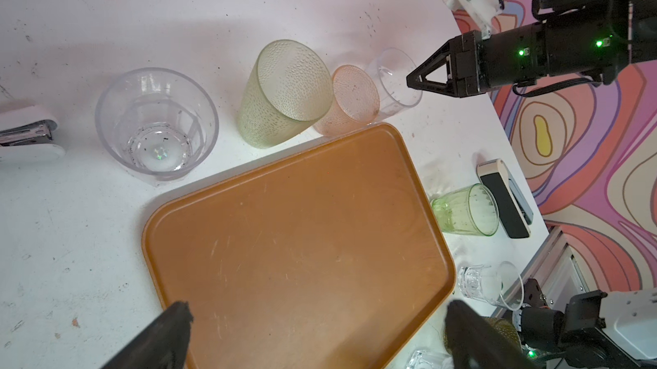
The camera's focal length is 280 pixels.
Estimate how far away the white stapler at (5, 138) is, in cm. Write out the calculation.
True span ~ 3.7 cm
Edge pixels: (0, 113), (10, 162)
Apparent span = sqrt((10 - 0)**2 + (162 - 113)**2) = 50 px
Distance = focal length * true span / apparent span = 280 * 3.7 / 50 = 20.7 cm
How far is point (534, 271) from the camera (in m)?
0.573
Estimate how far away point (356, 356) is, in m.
0.336
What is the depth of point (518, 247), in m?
0.569
